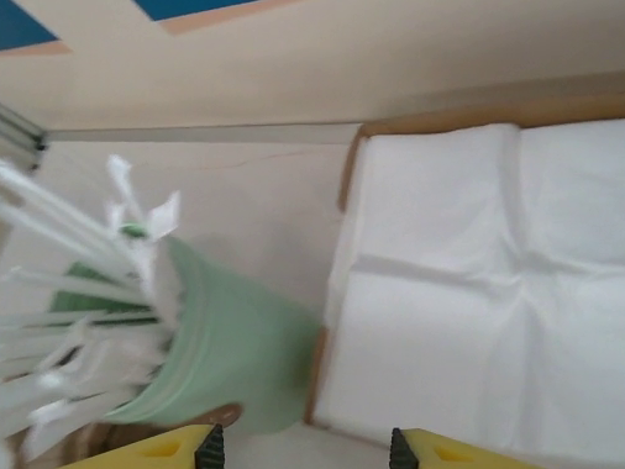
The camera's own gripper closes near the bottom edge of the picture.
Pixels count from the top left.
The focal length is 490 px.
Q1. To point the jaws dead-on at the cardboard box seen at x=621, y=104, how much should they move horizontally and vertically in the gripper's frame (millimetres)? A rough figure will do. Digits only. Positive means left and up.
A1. -179, 37

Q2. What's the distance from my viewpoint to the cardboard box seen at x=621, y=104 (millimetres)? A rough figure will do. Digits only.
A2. 272

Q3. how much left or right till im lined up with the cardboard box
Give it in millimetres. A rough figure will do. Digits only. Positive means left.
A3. -179

